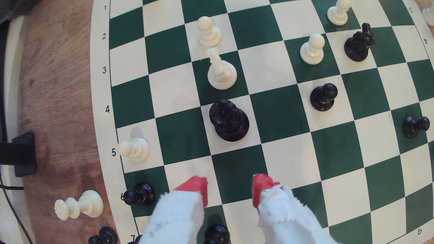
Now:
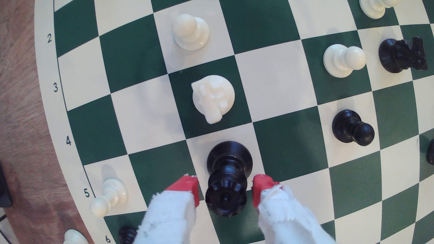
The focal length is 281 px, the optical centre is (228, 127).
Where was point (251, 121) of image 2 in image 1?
[248, 94]
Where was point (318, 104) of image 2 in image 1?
[297, 82]
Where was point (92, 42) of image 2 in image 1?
[139, 41]
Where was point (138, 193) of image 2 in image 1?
[158, 150]
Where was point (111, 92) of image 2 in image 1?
[149, 73]
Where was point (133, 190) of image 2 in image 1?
[154, 148]
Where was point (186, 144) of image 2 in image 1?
[200, 110]
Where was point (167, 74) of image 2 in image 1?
[191, 62]
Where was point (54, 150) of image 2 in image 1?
[93, 118]
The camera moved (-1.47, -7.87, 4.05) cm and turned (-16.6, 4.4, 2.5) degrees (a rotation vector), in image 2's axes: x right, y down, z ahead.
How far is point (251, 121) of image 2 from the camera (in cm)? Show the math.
Same point in image 1: (248, 94)
Lens distortion: small
Corrected for the turn = (248, 94) rotated by (16.6, -4.4, -2.5) degrees = (224, 6)
Disparity in y = 6 - 121 = -115 px
Pixels from centre = 6 - 127 = -121 px
Depth = (focal length * move down - pixels from centre * move ahead) / disparity = (281 * (-7.87) - (-121) * 4.05) / (-115) = (-2211.47 - (-490.05)) / (-115) = -1721.42 / (-115) = 15.0 cm
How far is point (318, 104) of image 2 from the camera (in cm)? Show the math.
Same point in image 1: (297, 82)
Lens distortion: too large to triangulate
Depth: about 14.5 cm
